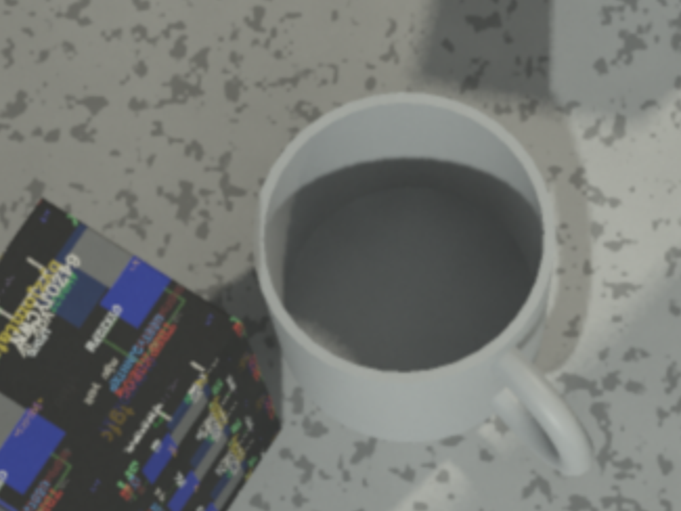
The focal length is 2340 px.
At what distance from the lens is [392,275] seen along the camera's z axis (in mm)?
726

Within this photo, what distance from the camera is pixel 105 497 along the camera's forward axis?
57.8 centimetres

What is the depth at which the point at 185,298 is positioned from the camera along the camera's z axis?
0.591 m

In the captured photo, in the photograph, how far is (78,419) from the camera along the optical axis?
1.917 feet

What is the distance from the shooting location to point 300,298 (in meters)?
0.725

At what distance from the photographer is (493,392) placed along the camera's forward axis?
0.686 m

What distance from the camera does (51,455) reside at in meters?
0.582
